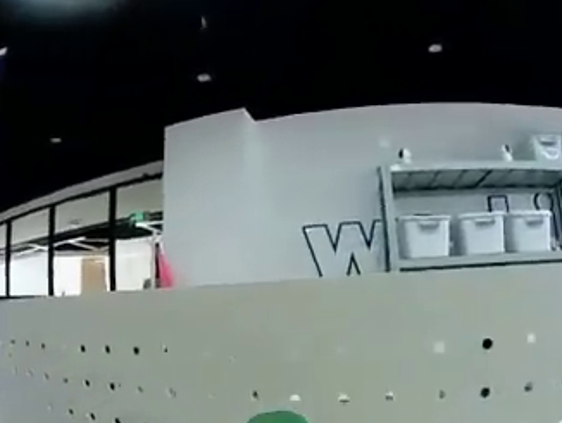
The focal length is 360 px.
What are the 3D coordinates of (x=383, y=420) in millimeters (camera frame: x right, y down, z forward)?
(54, 105, 160)

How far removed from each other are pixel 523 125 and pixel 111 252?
4.271 m

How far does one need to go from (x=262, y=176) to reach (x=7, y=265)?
4.075 metres

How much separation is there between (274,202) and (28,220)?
3767mm

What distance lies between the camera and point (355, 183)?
274.4cm

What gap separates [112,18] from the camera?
6.587ft

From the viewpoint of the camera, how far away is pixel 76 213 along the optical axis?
13.307 feet

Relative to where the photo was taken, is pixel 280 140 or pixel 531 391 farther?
pixel 280 140

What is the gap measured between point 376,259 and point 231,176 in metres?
1.270

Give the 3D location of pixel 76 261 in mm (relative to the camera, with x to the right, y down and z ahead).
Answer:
(-2500, 509, 3953)

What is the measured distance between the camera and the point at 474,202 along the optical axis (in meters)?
2.506

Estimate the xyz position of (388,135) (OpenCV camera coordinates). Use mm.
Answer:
(832, -618, 2752)

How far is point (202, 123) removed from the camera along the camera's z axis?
301.1 centimetres

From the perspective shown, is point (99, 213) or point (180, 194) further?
point (99, 213)

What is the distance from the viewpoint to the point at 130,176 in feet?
12.778

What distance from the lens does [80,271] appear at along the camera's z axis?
3909mm

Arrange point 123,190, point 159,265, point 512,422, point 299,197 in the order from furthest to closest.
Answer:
point 123,190 > point 299,197 > point 159,265 > point 512,422

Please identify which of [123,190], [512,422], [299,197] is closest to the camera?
[512,422]

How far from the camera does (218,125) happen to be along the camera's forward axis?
9.775 feet

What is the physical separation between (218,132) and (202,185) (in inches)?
18.67

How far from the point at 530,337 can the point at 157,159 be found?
3991 millimetres

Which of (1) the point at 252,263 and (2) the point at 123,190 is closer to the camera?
(1) the point at 252,263

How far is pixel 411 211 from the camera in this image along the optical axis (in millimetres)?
2587
